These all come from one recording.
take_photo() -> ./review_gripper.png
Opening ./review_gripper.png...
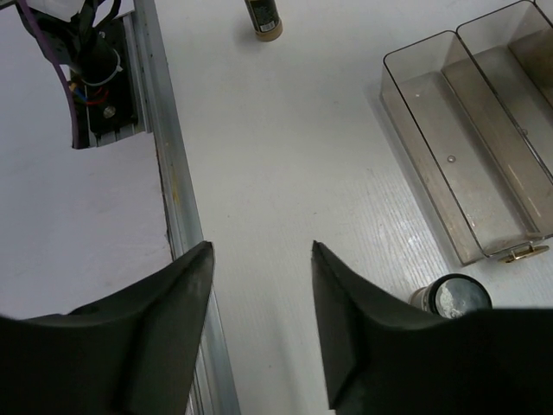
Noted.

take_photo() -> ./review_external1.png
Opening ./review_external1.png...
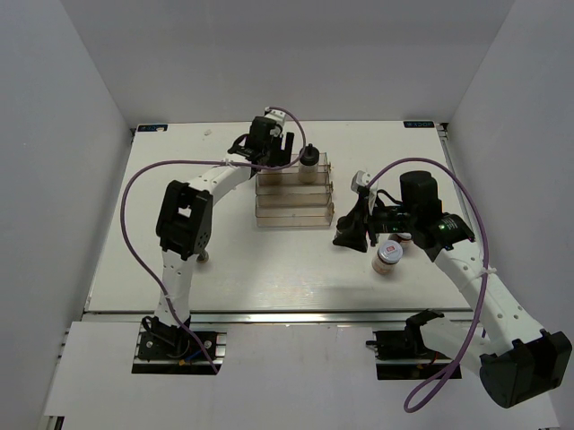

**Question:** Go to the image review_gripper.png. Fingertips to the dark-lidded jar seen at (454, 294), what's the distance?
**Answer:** Approximately 161 mm

